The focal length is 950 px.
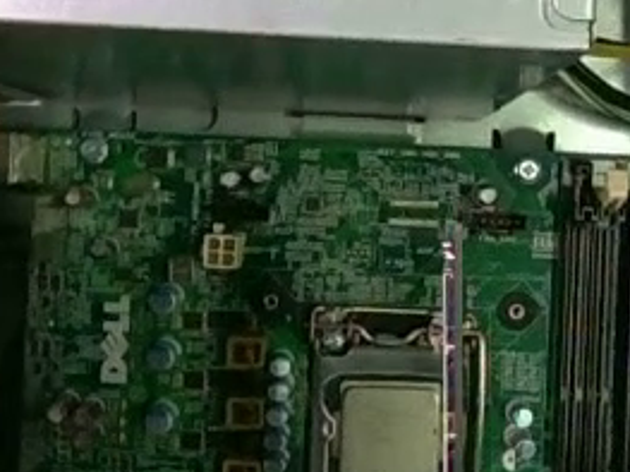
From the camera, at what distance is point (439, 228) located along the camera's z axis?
29.0 centimetres

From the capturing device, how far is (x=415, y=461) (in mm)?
287

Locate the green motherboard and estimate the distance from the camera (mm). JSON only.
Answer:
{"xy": [192, 283], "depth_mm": 294}

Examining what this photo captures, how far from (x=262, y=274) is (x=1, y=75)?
10.0cm

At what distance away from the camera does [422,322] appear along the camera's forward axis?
28.9cm

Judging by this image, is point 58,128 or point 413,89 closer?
point 413,89

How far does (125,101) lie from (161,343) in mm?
74

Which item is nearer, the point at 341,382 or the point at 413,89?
the point at 413,89

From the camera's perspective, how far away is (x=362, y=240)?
0.291 metres

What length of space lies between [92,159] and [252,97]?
65 mm

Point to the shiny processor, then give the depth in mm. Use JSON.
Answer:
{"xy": [389, 439], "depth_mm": 287}

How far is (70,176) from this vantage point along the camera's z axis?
0.295 metres

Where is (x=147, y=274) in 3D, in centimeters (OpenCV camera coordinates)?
(-5.0, 1.1, 29.5)

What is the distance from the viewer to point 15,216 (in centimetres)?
26.3

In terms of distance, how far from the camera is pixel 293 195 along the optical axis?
29.2 centimetres

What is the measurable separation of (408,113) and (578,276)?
0.072m

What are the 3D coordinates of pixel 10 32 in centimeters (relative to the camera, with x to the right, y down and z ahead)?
(-5.1, -3.4, 16.2)

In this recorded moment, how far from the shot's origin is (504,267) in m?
0.289
